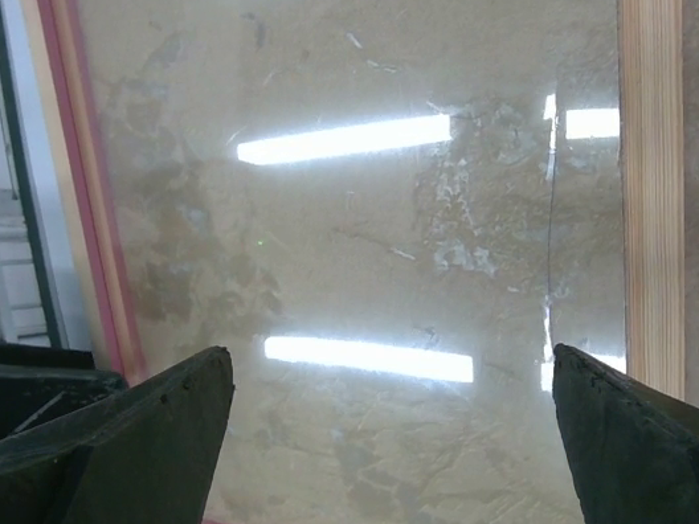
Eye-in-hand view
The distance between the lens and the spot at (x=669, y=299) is 21 cm.
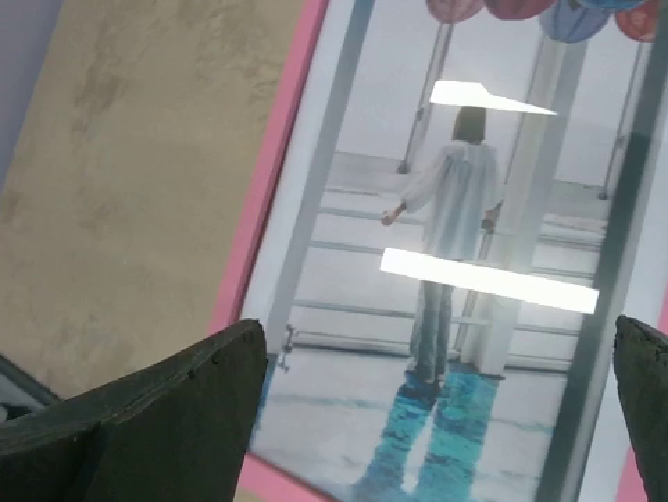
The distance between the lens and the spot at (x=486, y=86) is 37 cm.
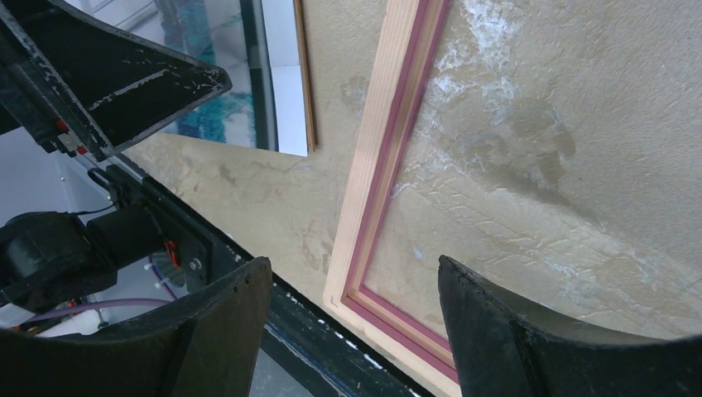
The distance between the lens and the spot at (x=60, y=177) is 60 cm.
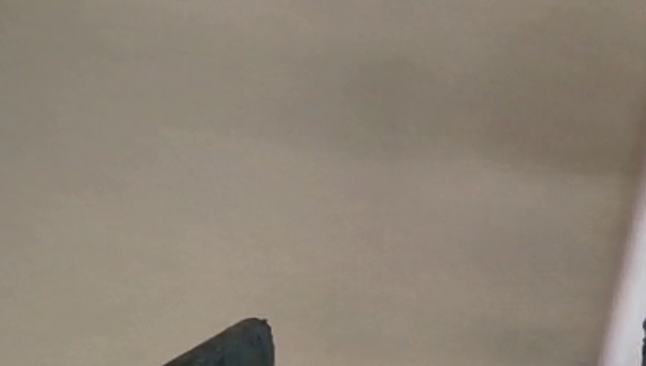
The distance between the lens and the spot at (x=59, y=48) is 25 cm.
